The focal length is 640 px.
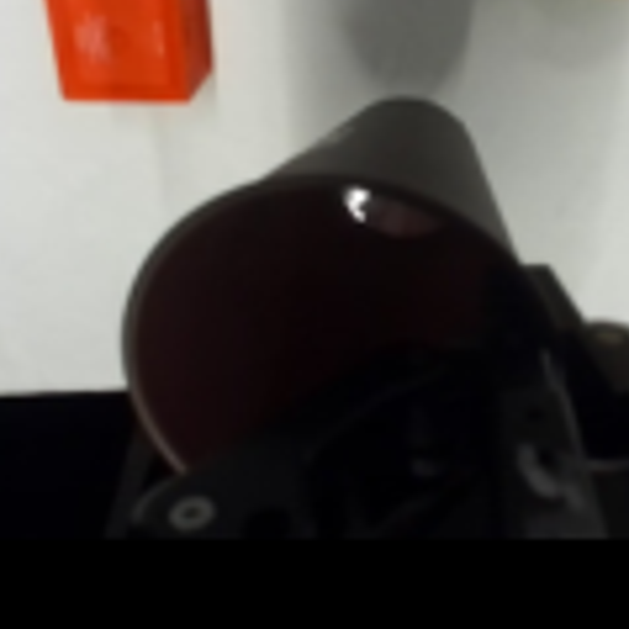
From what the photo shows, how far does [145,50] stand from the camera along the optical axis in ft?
0.92

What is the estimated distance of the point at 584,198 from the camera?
0.35 m

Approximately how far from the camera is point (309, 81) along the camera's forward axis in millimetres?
329

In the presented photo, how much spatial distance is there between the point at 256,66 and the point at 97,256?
15.2 cm

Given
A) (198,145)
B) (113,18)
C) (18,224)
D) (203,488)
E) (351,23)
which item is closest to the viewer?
(203,488)

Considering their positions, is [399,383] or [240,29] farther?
[240,29]

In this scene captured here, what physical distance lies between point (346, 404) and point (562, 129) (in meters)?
0.28

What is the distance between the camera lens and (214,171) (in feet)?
1.19

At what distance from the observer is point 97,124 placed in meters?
0.35

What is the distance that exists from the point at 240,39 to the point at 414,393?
26.8cm

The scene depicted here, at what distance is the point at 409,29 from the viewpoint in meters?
0.31

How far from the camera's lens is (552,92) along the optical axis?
318 mm

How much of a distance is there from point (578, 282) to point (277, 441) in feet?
1.08

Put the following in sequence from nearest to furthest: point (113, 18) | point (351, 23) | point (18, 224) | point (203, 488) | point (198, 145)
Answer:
point (203, 488)
point (113, 18)
point (351, 23)
point (198, 145)
point (18, 224)

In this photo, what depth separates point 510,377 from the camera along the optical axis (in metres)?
0.10

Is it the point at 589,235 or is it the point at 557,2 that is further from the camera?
the point at 589,235

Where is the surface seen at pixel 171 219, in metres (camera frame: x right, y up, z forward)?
(-0.081, 0.056, 0.383)

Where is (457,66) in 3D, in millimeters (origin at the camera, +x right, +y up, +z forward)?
(74, 130, 316)

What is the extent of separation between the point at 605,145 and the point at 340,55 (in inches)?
6.12

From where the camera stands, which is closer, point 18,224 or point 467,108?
point 467,108

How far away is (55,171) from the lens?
0.37 meters

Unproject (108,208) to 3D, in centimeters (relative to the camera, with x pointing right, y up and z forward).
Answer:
(-11.6, 6.2, 38.2)

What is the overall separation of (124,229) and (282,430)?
12.34 inches
